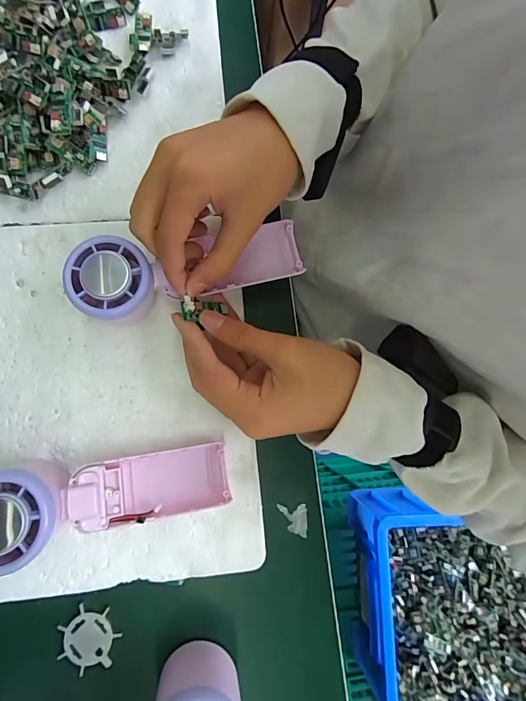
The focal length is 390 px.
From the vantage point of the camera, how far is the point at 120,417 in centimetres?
28.9

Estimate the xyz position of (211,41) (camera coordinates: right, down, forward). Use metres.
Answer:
(-0.049, -0.285, 0.320)

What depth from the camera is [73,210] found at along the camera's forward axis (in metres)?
0.292

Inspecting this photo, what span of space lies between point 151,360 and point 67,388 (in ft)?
0.214

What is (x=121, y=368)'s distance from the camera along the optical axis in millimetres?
291

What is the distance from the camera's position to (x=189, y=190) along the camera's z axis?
209mm

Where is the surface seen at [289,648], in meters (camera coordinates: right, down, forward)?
(0.016, 0.230, 0.339)

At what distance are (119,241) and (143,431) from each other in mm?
140

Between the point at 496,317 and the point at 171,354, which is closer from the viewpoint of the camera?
the point at 496,317

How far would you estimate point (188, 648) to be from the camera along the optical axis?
0.291 meters

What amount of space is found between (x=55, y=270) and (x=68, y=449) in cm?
13.7

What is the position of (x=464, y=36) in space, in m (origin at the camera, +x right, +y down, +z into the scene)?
(0.102, -0.163, 0.191)

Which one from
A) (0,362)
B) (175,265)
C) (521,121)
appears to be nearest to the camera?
(521,121)

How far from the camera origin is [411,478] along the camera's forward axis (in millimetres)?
300

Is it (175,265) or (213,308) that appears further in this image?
(213,308)

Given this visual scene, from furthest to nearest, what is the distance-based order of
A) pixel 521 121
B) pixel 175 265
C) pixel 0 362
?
pixel 0 362 → pixel 175 265 → pixel 521 121

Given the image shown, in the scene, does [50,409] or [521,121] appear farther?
[50,409]

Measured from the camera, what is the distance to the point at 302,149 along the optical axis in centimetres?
23.7

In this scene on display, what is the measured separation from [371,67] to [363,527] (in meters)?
0.589

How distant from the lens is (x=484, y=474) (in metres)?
0.285

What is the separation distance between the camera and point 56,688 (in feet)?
0.923

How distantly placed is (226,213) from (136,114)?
15.8 cm

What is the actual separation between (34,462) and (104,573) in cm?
9.1
